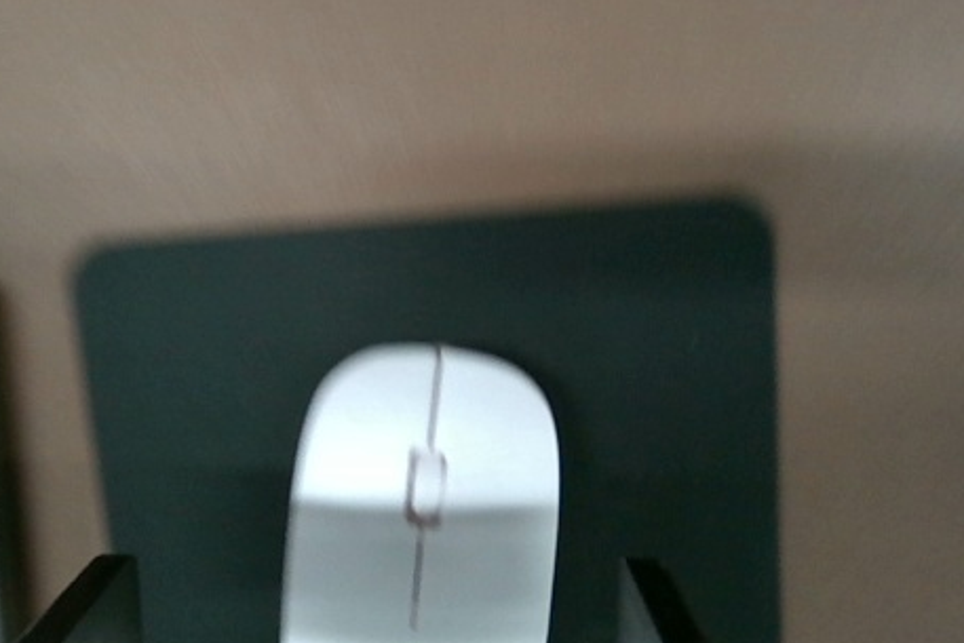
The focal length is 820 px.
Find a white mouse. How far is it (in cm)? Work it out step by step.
Pixel: (427, 477)
Edges: (285, 560), (552, 581)
Size in pixels = √((552 - 285)² + (581 - 560)²) = 268 px
Physical size ≈ 5.8 cm
Depth = focal length · physical size / size in pixels = 820 · 5.8 / 268 = 17.7 cm
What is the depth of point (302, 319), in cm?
18.9
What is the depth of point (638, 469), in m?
0.187
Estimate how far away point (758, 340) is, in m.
0.180
